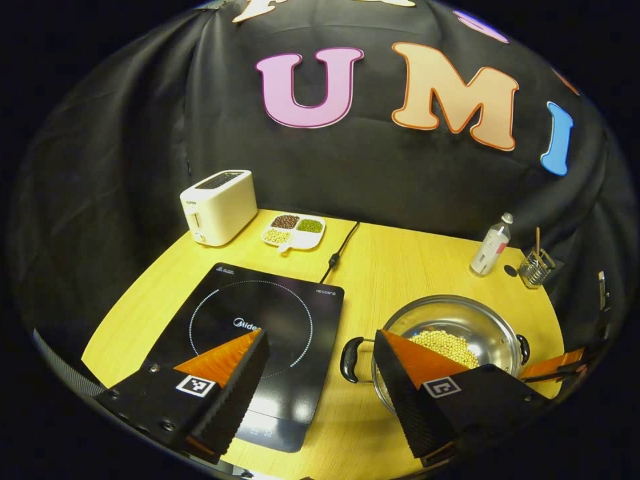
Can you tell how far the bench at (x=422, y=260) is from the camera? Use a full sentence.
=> The distance between the lens and the bench at (x=422, y=260) is 0.490 m.
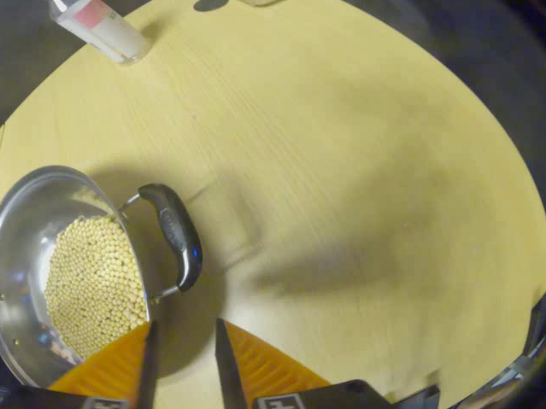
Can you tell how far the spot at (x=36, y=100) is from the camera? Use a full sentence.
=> The distance between the lens and the spot at (x=36, y=100) is 0.345 m.
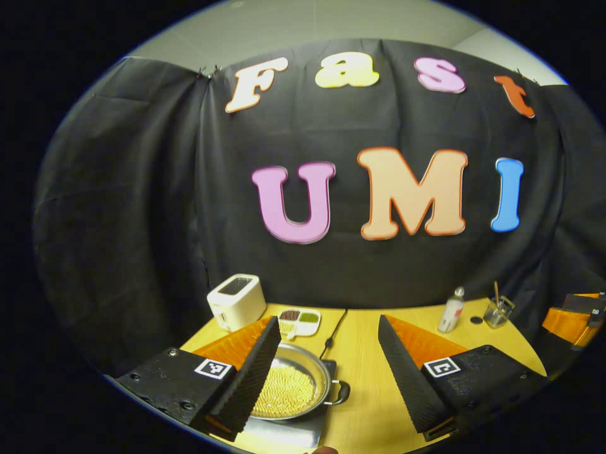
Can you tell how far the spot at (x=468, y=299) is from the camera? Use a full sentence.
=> The distance between the lens and the spot at (x=468, y=299) is 0.518 m.
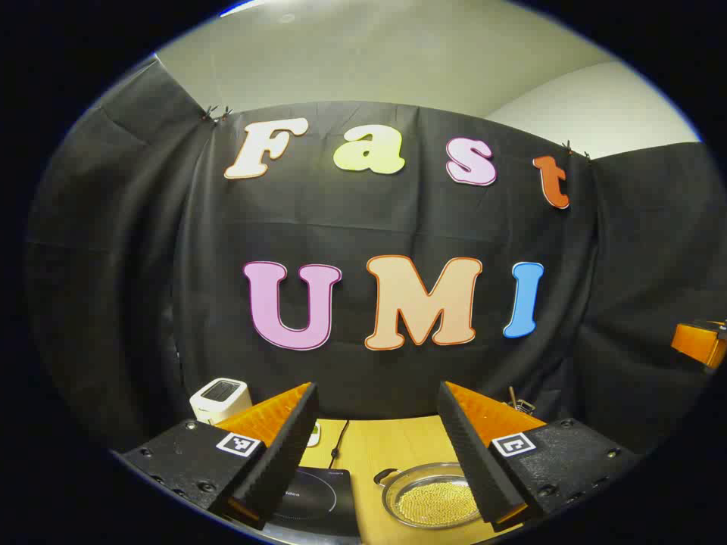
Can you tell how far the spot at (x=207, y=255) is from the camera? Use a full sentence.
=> The distance between the lens and the spot at (x=207, y=255) is 0.706 m.
